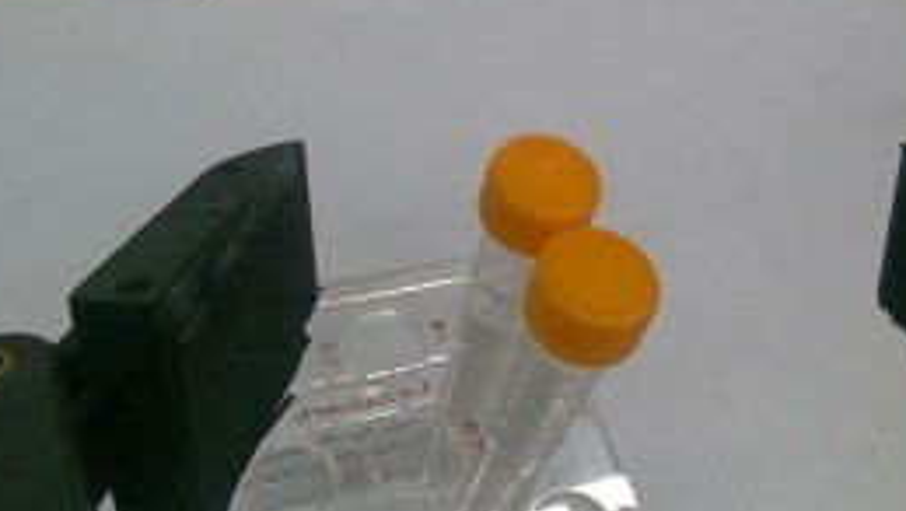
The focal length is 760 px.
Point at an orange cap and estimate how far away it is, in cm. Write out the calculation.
Pixel: (589, 302)
Edges: (571, 360), (613, 234)
Size in the image = sqrt((613 - 571)^2 + (360 - 234)^2) = 133 px
Actual size ≈ 2.2 cm
Distance = focal length * actual size / size in the image = 760 * 2.2 / 133 = 12.6 cm
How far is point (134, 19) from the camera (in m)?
0.317
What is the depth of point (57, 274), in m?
0.233
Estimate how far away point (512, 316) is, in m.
0.147
